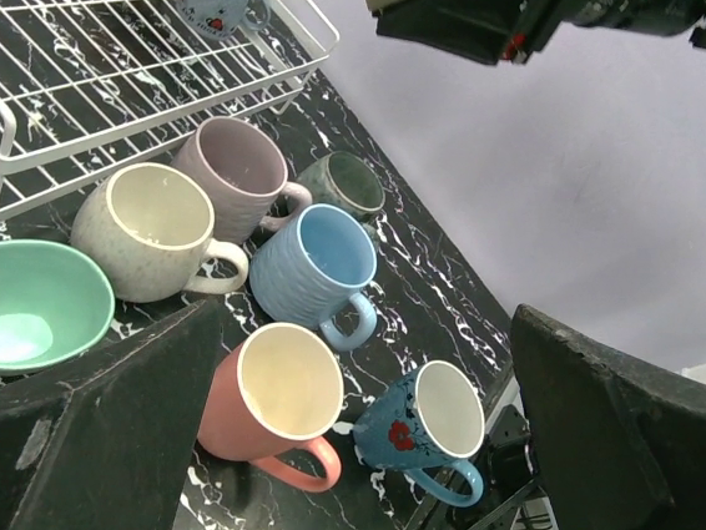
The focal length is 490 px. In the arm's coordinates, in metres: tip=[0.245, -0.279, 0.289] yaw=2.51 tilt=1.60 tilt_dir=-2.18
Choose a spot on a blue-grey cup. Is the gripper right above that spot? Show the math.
Blue-grey cup: at (307, 260)
Going straight down, the gripper lands at: (97, 505)
Gap right in the image ≈ 0.079 m
Gap up in the image ≈ 0.190 m
Image right, in the arm's axes = (cos(yaw), sin(yaw)) = (cos(2.51), sin(2.51)) = (-0.807, 0.590)
Image up, in the arm's axes = (-sin(yaw), cos(yaw)) = (-0.590, -0.807)
Move = gap right × image right + gap up × image up = 0.079 × (-0.807, 0.590) + 0.190 × (-0.590, -0.807) = (-0.176, -0.107) m
Target = tip + move = (0.245, -0.279) + (-0.176, -0.107) = (0.069, -0.386) m
Distance to move = √((-0.176)² + (-0.107)²) = 0.206 m
Lined up (within 0.02 m)? 0.206 ≥ 0.02, so no
